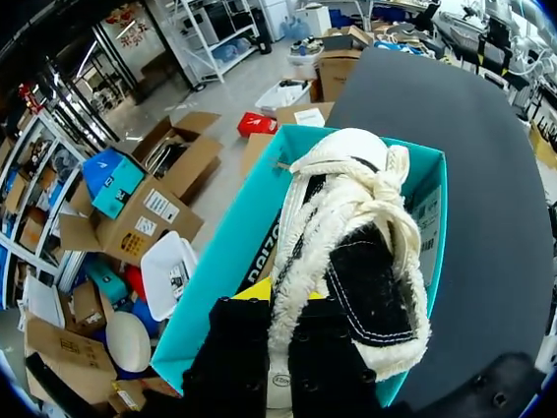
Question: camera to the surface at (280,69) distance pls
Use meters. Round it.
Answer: 2.2 m

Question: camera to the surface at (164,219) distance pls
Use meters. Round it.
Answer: 1.1 m

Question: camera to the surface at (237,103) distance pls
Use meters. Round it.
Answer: 2.0 m

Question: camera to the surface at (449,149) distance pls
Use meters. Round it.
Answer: 0.3 m

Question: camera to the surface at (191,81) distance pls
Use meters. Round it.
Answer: 2.6 m

